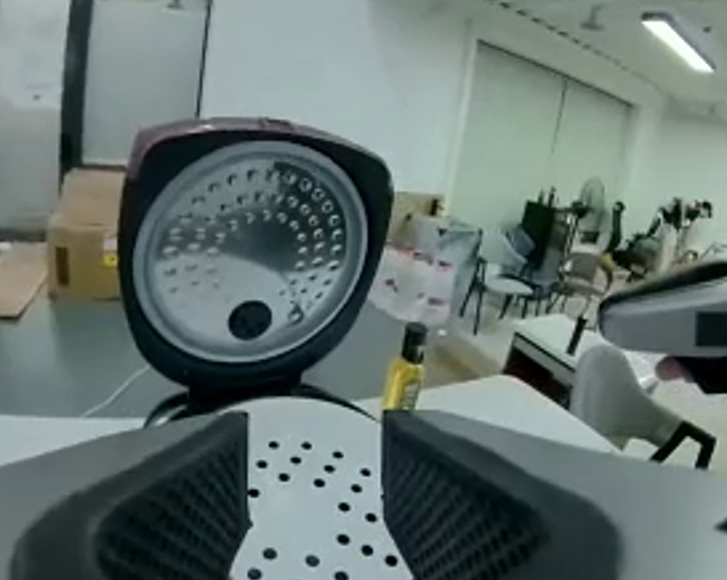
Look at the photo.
farthest of the surface at (368, 75) and the surface at (390, 352) - The surface at (368, 75)
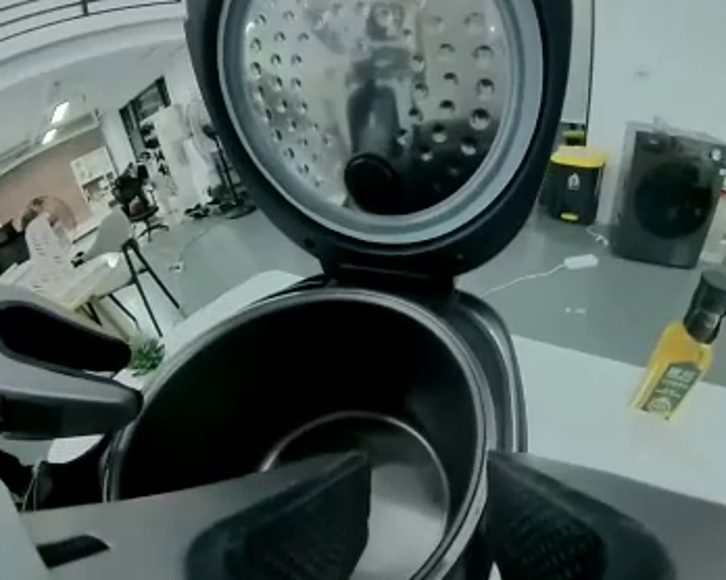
farthest of the surface at (149, 286) and the surface at (541, 416) - The surface at (149, 286)
